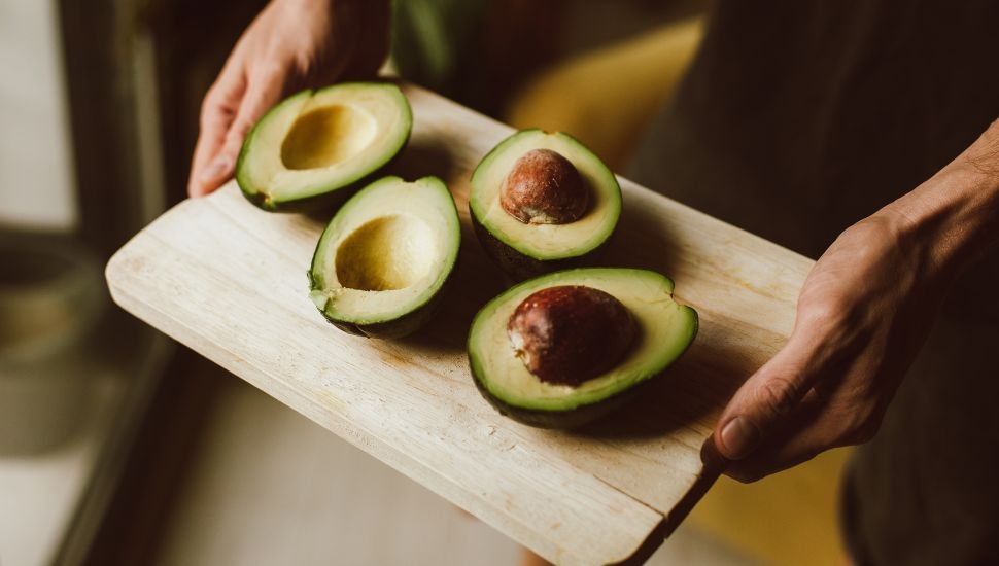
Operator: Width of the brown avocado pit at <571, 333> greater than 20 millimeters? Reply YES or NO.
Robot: YES
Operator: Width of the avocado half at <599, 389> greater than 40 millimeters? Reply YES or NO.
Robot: YES
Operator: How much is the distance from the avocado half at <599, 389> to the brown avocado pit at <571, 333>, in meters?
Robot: 0.027 meters
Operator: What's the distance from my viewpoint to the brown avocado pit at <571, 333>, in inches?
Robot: 23.7 inches
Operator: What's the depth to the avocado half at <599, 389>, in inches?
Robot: 23.8 inches
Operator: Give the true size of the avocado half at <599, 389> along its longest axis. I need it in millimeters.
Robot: 98 millimeters
